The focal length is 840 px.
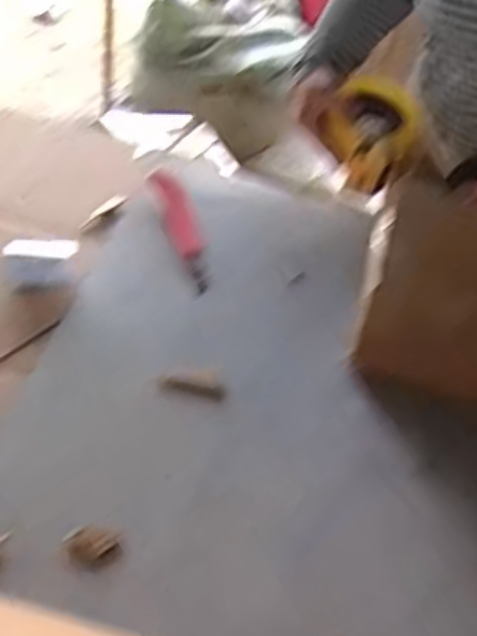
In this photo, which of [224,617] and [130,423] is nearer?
[224,617]

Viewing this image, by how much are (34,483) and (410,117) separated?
2.182 ft

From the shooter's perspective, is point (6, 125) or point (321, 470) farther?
point (6, 125)

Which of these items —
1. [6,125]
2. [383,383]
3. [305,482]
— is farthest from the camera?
[6,125]

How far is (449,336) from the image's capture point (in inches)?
37.63

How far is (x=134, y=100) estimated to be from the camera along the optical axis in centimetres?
221.8

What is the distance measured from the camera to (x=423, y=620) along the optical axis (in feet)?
2.626

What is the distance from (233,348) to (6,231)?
321mm

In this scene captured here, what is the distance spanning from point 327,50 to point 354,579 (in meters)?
0.667

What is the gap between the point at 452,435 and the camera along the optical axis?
0.934 metres

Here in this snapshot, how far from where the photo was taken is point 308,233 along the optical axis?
3.459 feet

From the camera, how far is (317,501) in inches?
33.49

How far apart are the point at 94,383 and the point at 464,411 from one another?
41.1cm

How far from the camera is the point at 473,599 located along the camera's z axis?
82.2 centimetres

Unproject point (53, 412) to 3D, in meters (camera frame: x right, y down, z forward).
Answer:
(-0.189, 0.096, 0.862)

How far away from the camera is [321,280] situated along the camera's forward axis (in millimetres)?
1020

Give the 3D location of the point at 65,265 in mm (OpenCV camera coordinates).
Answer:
(-200, -61, 961)

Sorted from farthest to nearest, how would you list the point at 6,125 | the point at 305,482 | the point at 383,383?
the point at 6,125 > the point at 383,383 > the point at 305,482

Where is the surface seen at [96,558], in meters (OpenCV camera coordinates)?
(-0.130, 0.217, 0.784)

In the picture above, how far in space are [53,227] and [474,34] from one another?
555mm

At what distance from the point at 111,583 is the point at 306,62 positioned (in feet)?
2.319

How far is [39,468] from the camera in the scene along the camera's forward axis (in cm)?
82.0

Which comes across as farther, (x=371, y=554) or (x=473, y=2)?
(x=473, y=2)
